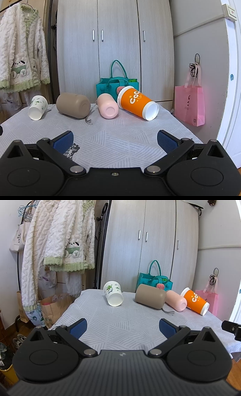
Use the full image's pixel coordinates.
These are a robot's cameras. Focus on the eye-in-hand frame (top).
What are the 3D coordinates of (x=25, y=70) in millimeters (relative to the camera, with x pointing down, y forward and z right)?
(-182, 644, -594)

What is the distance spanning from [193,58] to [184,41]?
8.34 inches

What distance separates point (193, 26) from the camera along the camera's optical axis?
30.94 inches

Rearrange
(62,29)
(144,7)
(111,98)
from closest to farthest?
(111,98) < (62,29) < (144,7)

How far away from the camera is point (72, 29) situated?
90.0 centimetres

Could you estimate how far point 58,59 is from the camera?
36.88 inches

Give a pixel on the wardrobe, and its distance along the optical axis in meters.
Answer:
(116, 33), 0.978 meters

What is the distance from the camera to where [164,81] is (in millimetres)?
1154

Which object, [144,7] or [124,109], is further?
[144,7]

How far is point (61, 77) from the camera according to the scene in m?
0.978

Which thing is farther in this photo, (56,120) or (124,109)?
(124,109)

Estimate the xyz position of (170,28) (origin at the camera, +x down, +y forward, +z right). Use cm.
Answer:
(-66.2, 104.9, 48.5)

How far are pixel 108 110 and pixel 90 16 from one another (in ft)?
2.983

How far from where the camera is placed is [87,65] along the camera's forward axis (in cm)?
99.5

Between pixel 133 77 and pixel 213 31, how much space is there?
29.12 inches

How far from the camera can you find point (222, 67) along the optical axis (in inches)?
21.96

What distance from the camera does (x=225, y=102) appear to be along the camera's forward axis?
0.555m

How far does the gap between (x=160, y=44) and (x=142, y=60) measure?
0.247m
